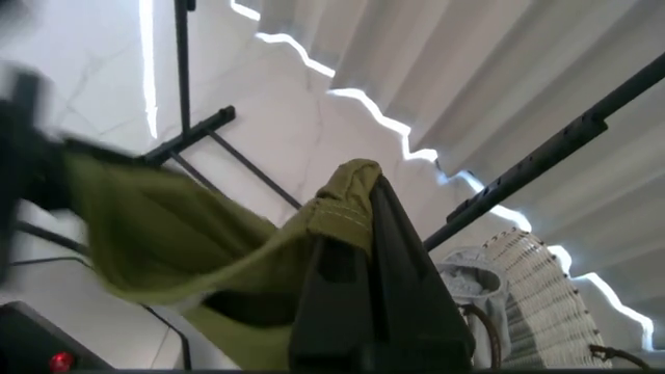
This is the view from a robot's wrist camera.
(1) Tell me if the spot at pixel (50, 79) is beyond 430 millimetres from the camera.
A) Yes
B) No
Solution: A
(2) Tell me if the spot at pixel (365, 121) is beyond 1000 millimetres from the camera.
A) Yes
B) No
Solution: A
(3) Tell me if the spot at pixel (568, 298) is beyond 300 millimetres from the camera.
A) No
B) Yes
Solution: B
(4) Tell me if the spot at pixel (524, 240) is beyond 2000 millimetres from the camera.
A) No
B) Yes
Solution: A
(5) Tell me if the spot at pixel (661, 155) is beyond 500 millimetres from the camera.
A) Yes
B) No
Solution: A
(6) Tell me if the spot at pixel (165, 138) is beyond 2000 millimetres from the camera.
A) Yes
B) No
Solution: B
